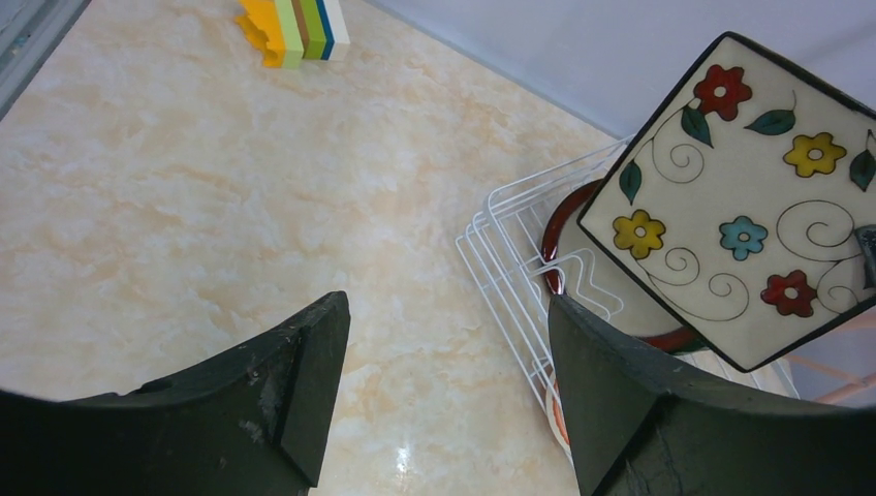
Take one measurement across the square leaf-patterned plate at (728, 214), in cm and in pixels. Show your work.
Real size ≈ 21.6 cm
Edge pixels: (677, 317), (851, 99)
Size in pixels = √((851 − 677)² + (317 − 99)²) = 279 px
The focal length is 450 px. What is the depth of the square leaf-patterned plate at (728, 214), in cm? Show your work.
Distance = focal length × real size / size in pixels = 450 × 21.6 / 279 = 34.8 cm
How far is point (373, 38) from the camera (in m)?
0.577
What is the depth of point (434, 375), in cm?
46.3
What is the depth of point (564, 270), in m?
0.538
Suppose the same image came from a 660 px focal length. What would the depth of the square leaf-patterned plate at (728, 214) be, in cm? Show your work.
Distance = focal length × real size / size in pixels = 660 × 21.6 / 279 = 51.1 cm
